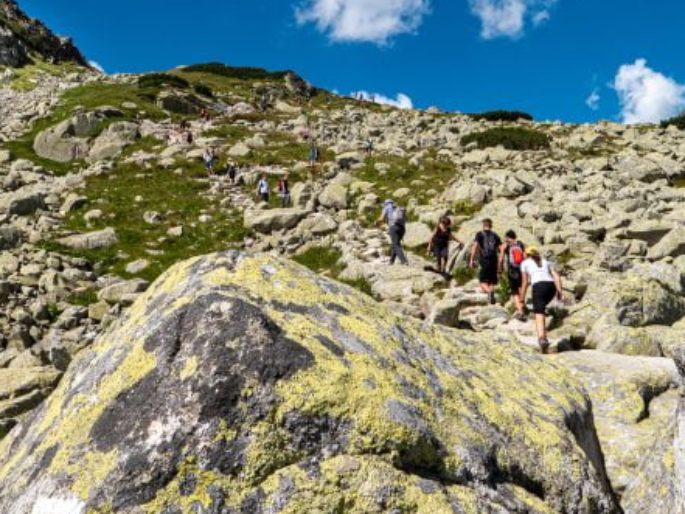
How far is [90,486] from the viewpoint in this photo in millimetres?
3658

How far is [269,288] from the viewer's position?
5158 mm

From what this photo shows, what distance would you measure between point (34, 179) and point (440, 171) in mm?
28595

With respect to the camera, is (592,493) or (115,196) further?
(115,196)

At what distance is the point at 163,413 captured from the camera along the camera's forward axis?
4004 millimetres

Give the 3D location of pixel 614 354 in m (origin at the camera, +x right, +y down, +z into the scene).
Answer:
(5.06, 1.83, 10.44)

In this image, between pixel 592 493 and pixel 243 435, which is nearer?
pixel 243 435

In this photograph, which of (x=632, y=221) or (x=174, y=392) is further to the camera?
(x=632, y=221)

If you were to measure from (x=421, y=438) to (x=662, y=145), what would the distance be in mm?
55912

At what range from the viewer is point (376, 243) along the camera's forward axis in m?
26.3

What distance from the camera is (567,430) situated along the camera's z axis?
541 cm

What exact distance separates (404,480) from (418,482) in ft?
0.39

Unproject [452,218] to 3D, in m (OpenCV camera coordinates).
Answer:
(5.57, -1.94, 28.61)

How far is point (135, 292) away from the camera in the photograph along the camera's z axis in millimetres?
19383

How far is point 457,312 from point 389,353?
10726mm

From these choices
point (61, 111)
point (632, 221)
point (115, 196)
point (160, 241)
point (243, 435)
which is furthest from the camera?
point (61, 111)

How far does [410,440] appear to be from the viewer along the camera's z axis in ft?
13.9

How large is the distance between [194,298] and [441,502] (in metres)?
2.57

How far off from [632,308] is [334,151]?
3988cm

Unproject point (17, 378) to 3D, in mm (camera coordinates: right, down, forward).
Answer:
(-7823, 2921, 13251)

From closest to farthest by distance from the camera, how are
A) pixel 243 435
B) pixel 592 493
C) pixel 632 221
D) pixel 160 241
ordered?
pixel 243 435 → pixel 592 493 → pixel 632 221 → pixel 160 241

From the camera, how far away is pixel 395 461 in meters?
4.14

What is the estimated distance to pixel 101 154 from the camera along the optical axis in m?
47.6
